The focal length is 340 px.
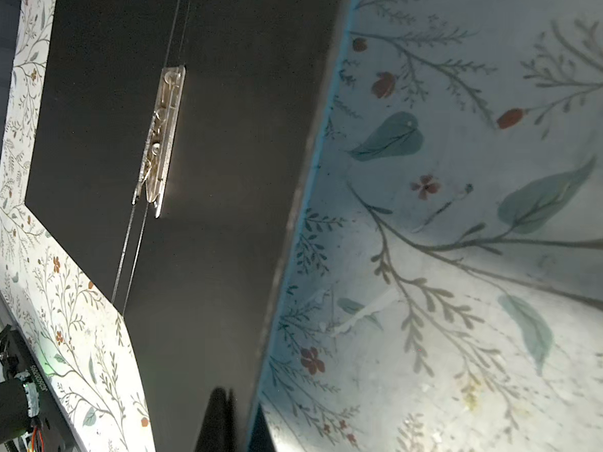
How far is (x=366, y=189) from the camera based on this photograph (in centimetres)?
17.5

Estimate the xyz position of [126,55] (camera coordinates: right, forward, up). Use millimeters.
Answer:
(-142, 254, 131)

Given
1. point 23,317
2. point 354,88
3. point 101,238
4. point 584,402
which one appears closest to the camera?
point 584,402

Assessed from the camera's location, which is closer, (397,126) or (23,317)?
(397,126)

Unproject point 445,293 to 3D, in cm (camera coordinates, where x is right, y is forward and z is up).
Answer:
(5.8, 16.0, -2.6)

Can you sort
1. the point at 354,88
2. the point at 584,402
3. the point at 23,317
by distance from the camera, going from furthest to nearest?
the point at 23,317 → the point at 354,88 → the point at 584,402

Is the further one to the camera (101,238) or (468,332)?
(101,238)

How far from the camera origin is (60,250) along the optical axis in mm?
343

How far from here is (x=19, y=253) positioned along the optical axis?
16.09 inches

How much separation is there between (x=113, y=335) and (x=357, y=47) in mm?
289

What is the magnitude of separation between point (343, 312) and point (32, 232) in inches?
16.42

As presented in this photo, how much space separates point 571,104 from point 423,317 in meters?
0.09

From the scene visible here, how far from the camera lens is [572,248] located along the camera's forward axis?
141mm

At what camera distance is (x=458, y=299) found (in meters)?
0.16

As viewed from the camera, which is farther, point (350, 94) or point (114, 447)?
point (114, 447)

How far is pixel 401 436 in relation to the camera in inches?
6.70

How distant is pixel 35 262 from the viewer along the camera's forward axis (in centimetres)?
38.1

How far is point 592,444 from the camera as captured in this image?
141 millimetres

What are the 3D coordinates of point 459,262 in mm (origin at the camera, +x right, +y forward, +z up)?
(63, 157, -14)

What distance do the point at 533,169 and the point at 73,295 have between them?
0.38 metres

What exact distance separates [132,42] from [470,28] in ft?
0.76

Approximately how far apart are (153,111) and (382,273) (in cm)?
18.1

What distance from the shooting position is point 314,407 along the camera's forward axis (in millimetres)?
191
